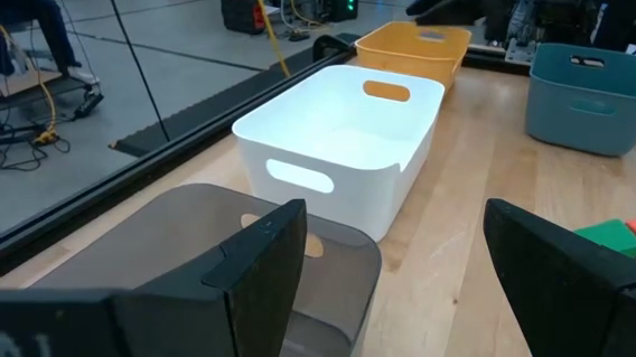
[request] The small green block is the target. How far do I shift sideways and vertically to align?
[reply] 183 mm to the right, then 95 mm down.
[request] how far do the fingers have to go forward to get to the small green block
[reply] ~147 mm.
